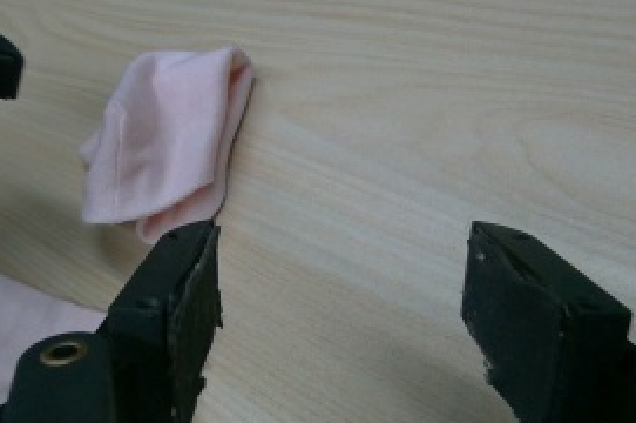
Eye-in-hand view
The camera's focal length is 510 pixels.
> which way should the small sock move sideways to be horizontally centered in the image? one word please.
right
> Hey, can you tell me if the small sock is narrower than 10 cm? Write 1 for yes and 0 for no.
1
